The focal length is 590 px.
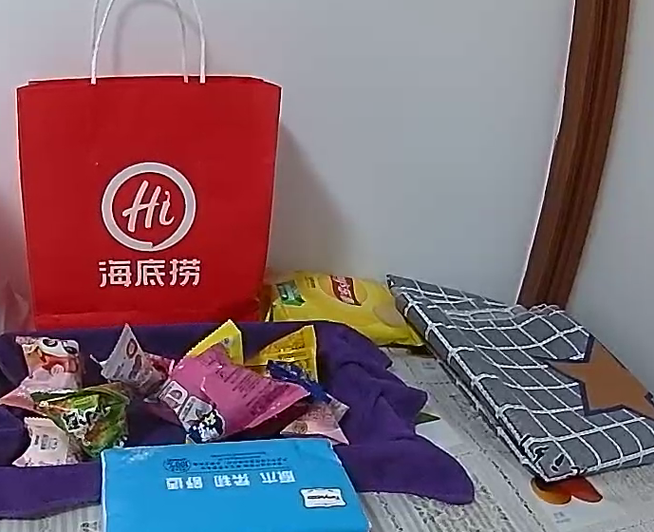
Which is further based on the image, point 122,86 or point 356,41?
point 356,41

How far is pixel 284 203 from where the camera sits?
0.68 metres

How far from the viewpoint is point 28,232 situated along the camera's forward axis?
47.6 centimetres

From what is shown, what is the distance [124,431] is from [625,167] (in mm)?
697

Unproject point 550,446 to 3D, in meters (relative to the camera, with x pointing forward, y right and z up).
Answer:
(0.476, 0.202, -0.144)

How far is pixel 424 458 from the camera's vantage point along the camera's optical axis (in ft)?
1.39

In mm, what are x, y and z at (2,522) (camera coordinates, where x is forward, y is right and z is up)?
(321, -218, -164)

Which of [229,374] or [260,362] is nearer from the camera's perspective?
[229,374]

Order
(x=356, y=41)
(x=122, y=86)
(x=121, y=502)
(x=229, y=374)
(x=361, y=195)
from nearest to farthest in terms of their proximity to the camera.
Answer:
(x=121, y=502), (x=229, y=374), (x=122, y=86), (x=356, y=41), (x=361, y=195)

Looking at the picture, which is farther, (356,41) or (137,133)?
(356,41)

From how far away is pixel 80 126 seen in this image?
0.46 m

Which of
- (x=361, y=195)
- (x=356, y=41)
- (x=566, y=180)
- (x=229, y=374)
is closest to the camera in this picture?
(x=229, y=374)

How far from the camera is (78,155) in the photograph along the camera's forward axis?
470 mm

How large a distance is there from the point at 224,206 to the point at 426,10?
364mm

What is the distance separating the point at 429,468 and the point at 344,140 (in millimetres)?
401

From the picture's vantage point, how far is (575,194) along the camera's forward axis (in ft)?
2.57

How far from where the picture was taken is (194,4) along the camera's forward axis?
565 mm

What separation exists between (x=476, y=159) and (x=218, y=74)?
13.71 inches

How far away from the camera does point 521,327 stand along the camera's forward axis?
0.73 metres

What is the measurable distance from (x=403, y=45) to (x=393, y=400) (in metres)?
0.42

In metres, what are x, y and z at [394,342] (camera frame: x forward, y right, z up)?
(0.651, 0.075, -0.083)

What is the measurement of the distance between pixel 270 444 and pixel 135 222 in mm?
253

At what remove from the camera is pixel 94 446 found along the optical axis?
379 mm
